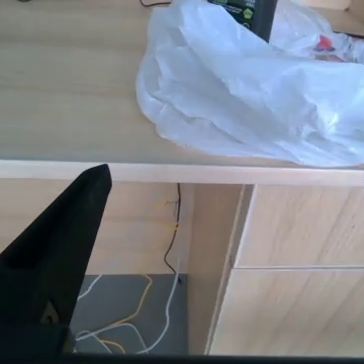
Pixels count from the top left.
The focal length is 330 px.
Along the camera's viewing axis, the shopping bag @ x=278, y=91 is 0.218 meters out.
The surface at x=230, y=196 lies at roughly 0.398 meters from the camera.
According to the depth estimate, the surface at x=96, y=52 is 0.434 meters from the camera.
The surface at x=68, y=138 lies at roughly 0.313 meters from the camera.
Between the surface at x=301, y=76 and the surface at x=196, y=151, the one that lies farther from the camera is the surface at x=196, y=151.
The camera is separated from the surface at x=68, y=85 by 0.376 meters.
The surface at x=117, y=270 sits 1.257 meters from the camera.
